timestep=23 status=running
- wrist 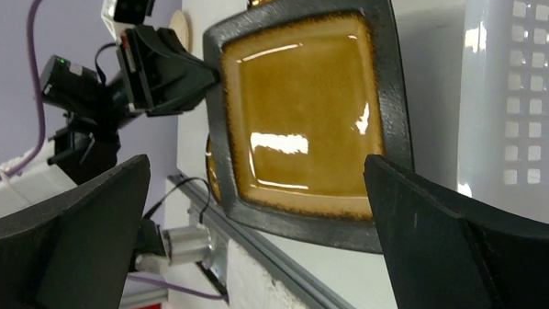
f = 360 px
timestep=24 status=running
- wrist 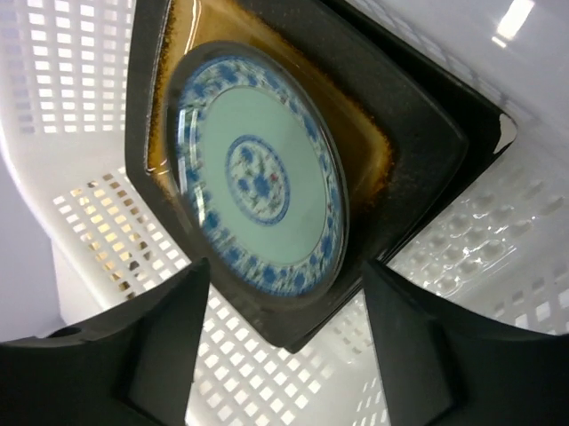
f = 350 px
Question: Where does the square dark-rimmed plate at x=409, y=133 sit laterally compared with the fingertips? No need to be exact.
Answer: 48 millimetres right

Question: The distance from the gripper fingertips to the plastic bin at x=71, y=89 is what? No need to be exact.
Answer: 225 millimetres

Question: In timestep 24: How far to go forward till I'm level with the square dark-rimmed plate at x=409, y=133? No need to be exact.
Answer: 29 millimetres

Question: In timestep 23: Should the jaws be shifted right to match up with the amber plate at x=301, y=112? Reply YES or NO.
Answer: YES

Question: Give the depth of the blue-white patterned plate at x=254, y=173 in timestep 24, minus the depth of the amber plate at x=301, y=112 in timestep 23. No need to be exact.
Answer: -94 millimetres

